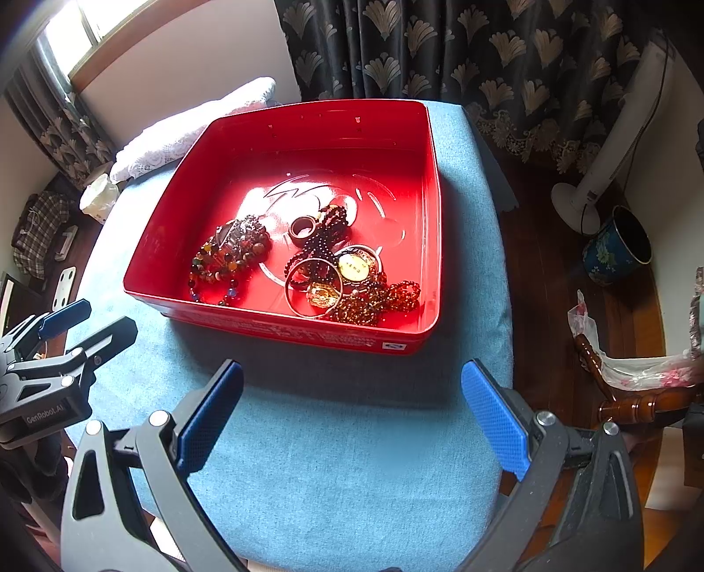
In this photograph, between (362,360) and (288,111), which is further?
(288,111)

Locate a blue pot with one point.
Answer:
(616, 247)

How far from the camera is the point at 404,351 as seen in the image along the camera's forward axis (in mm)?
186

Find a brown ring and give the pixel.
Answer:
(302,229)

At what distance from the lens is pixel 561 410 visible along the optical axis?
57.3 centimetres

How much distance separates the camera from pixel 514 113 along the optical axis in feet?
2.205

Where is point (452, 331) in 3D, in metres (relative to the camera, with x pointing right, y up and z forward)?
(0.078, -0.033, 0.199)

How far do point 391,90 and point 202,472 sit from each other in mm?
971

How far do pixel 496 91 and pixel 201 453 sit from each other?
3.607 feet

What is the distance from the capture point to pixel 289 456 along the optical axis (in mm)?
173

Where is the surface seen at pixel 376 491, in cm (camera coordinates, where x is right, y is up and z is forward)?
(1.7, -14.9, 15.7)

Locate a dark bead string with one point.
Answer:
(324, 244)

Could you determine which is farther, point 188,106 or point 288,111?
point 188,106

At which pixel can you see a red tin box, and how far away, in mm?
(308, 328), 156 mm

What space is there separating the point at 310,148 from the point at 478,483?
377 mm

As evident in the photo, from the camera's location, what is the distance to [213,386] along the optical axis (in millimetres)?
80

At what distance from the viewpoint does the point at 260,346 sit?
8.25 inches

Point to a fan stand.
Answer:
(590, 194)

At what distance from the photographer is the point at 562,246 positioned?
77.1 centimetres

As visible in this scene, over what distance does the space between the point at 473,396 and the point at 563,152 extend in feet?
3.708

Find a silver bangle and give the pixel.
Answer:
(313, 287)

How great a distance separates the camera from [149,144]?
0.315 metres

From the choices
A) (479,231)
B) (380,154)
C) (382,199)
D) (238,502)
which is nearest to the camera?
(238,502)
